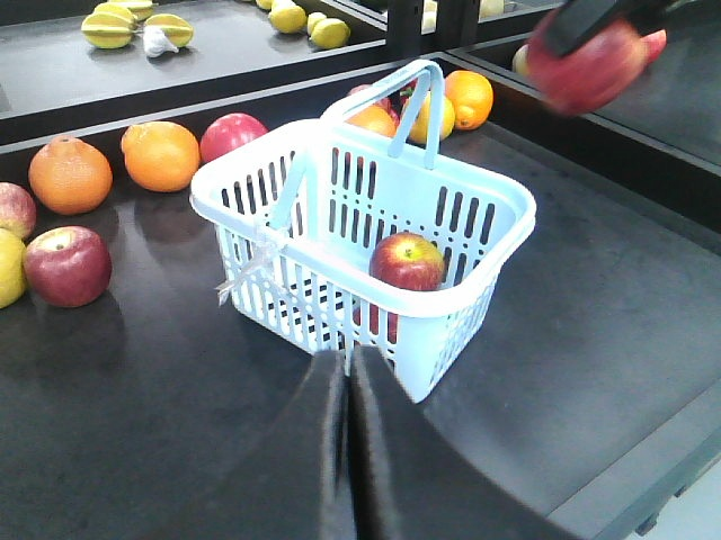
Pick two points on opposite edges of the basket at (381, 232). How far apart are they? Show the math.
Real span ~ 25.1 cm
Opposite edges: (258, 321), (474, 166)
Span in the image = sqrt((474 - 258)**2 + (321 - 166)**2) = 266 px
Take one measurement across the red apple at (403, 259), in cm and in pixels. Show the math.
Real span ~ 7.1 cm
Opposite edges: (373, 252), (444, 269)
Span in the image = sqrt((444 - 373)**2 + (269 - 252)**2) = 73 px
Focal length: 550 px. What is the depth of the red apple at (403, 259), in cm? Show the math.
Depth = focal length * real span / span in the image = 550 * 7.1 / 73 = 53.5 cm
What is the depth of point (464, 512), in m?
0.062
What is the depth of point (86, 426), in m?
0.466
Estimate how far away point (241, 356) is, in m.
0.530
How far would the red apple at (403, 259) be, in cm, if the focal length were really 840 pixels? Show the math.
Depth = focal length * real span / span in the image = 840 * 7.1 / 73 = 81.7 cm
